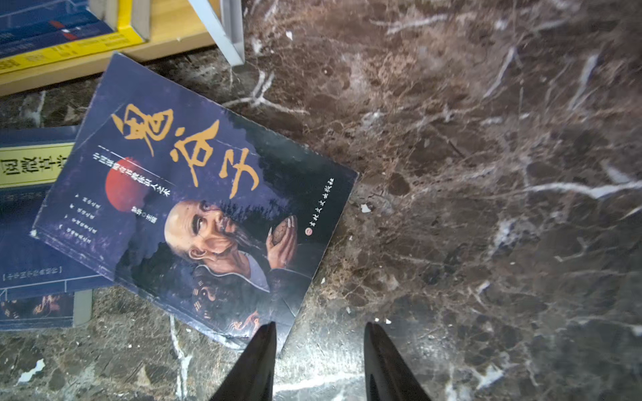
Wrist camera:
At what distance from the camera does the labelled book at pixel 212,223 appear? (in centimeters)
17.1 centimeters
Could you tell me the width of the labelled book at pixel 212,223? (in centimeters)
14.7 centimeters
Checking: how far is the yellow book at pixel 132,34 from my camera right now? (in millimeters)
165 millimeters
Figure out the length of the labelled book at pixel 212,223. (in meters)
0.210 meters
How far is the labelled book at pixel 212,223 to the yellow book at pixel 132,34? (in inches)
5.6 inches
